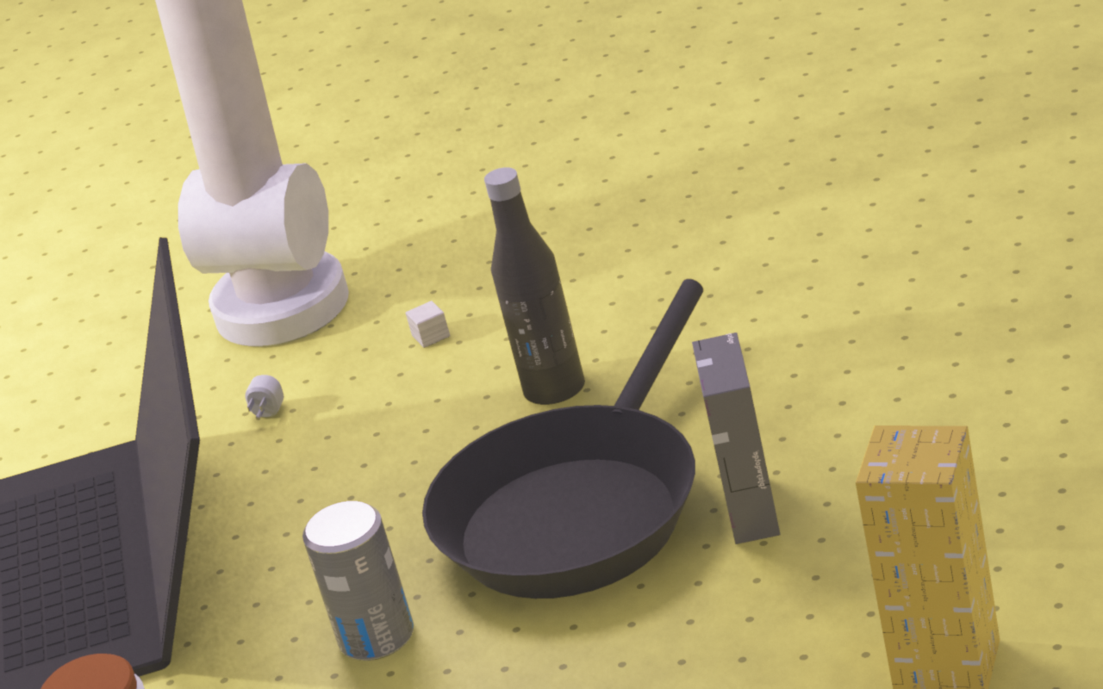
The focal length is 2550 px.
Prompt: From where this photo was taken, how far away is the surface at (255, 246)? Use m. Digits only.
Response: 2.52

Prompt: I need to know if the box at pixel (736, 437) is closer than 5 meters to the camera.
Response: Yes

Prompt: Work out how far the cube at pixel (427, 324) is from the camera's viewpoint. Use m. Digits only.
Response: 2.50

Prompt: distance the box at pixel (736, 437) and the cube at pixel (427, 324)
Use m. Digits only.
Response: 0.51

Prompt: Distance from the surface at (255, 246) to the surface at (196, 505)? Use m. Digits only.
Response: 0.29

Prompt: I want to know how far the surface at (250, 279) is from the camera. Use m. Digits only.
Response: 2.56

